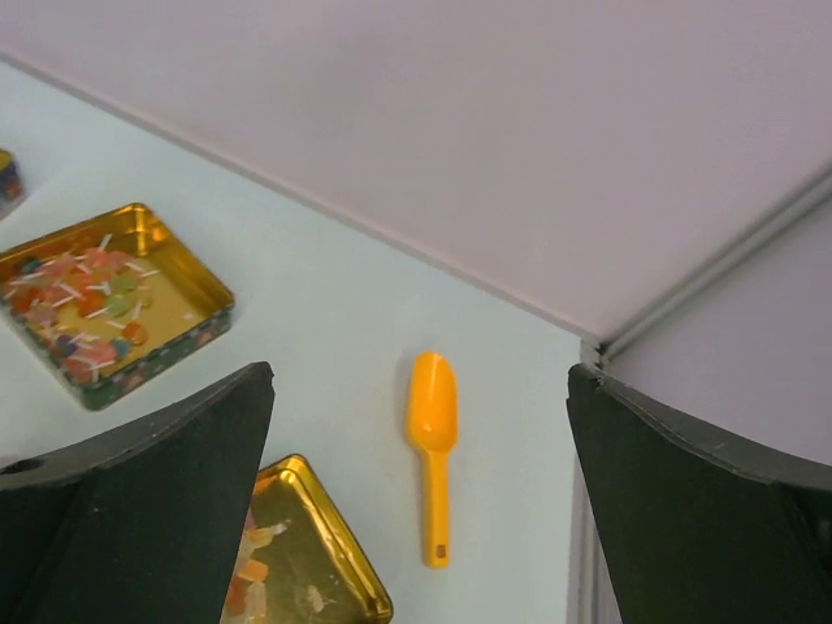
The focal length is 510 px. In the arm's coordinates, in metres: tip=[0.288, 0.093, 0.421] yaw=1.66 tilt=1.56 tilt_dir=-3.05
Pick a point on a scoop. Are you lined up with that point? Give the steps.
Scoop: pixel (432, 406)
Spot straight below the gripper: (263, 599)
Offset right in the image ≈ 0.144 m
Offset up in the image ≈ 0.196 m
Image right, in the arm's axes = (cos(yaw), sin(yaw)) = (cos(1.66), sin(1.66)) = (-0.089, 0.996)
Image up, in the arm's axes = (-sin(yaw), cos(yaw)) = (-0.996, -0.089)
Move = offset right × image right + offset up × image up = 0.144 × (-0.089, 0.996) + 0.196 × (-0.996, -0.089) = (-0.208, 0.126) m
New position = tip + move = (0.288, 0.093) + (-0.208, 0.126) = (0.080, 0.219) m
Distance to move = √((-0.208)² + 0.126²) = 0.243 m
Lined up (within 0.02 m)? 0.243 ≥ 0.02, so no
